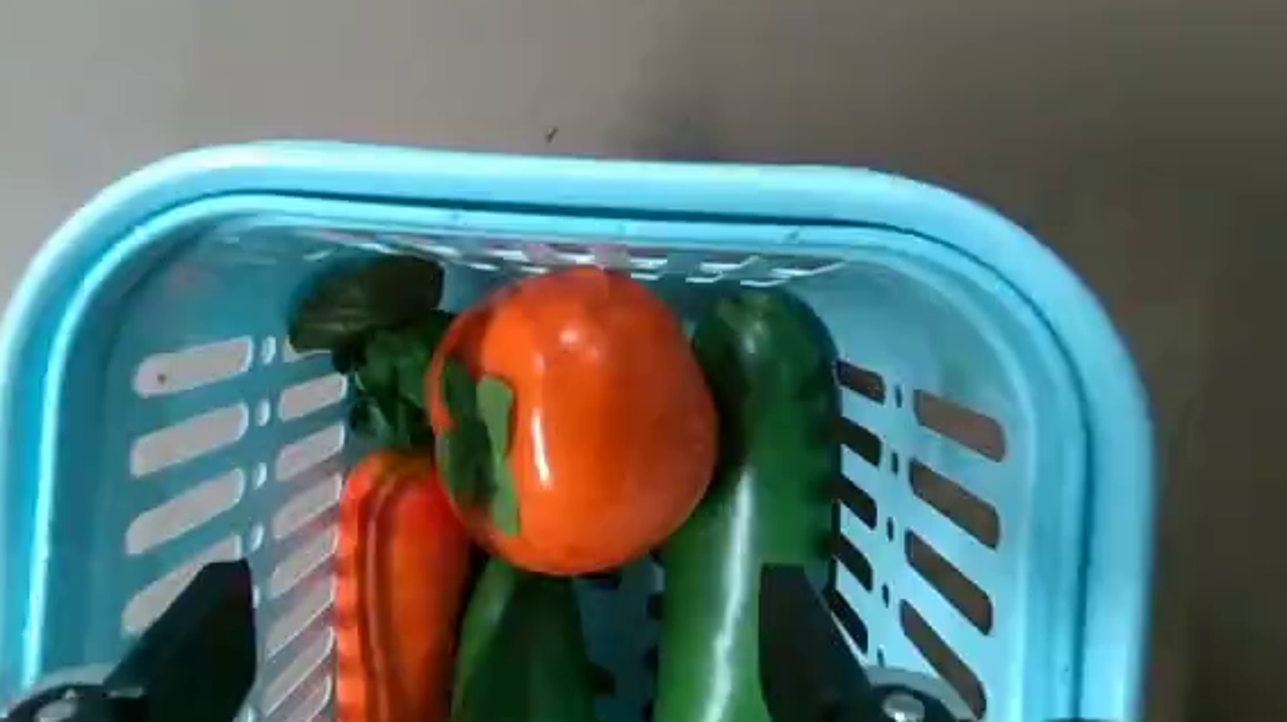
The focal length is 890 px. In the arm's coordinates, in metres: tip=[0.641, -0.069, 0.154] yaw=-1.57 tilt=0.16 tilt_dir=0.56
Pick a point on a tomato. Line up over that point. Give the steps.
Tomato: pixel (568, 424)
Spot straight below the gripper: (549, 489)
Error right in the image ≈ 0.005 m
Error up in the image ≈ 0.016 m
Image right, in the arm's axes = (cos(yaw), sin(yaw)) = (cos(-1.57), sin(-1.57)) = (0.001, -1.000)
Image up, in the arm's axes = (-sin(yaw), cos(yaw)) = (1.000, 0.001)
Move = error right × image right + error up × image up = 0.005 × (0.001, -1.000) + 0.016 × (1.000, 0.001) = (0.016, -0.005) m
Target = tip + move = (0.641, -0.069) + (0.016, -0.005) = (0.657, -0.074) m
Distance to move = √(0.016² + (-0.005)²) = 0.017 m
Lined up to begin with (within 0.02 m)? 0.017 < 0.02, so yes
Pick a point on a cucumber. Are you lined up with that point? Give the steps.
Cucumber: pixel (730, 579)
Spot straight below the gripper: (549, 489)
Error right in the image ≈ 0.049 m
Error up in the image ≈ -0.036 m
Image right, in the arm's axes = (cos(yaw), sin(yaw)) = (cos(-1.57), sin(-1.57)) = (0.001, -1.000)
Image up, in the arm's axes = (-sin(yaw), cos(yaw)) = (1.000, 0.001)
Move = error right × image right + error up × image up = 0.049 × (0.001, -1.000) + (-0.036) × (1.000, 0.001) = (-0.036, -0.049) m
Target = tip + move = (0.641, -0.069) + (-0.036, -0.049) = (0.605, -0.118) m
Distance to move = √((-0.036)² + (-0.049)²) = 0.061 m
Lined up (within 0.02 m)? 0.061 ≥ 0.02, so no
